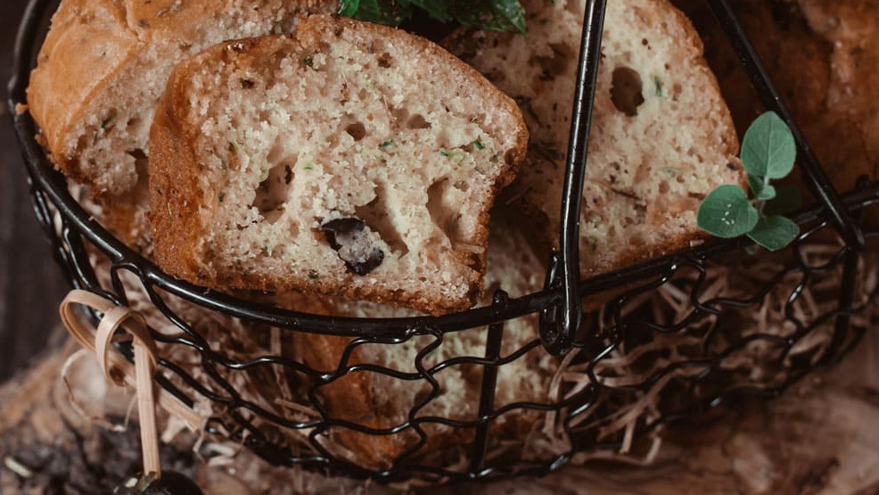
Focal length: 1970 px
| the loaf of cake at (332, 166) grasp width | 8.7cm. |
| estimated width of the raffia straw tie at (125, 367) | 2.4cm. |
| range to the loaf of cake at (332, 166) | 46.8cm. |
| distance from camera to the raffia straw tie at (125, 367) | 51.0cm. |
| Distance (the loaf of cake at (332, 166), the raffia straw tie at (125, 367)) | 8.7cm. |
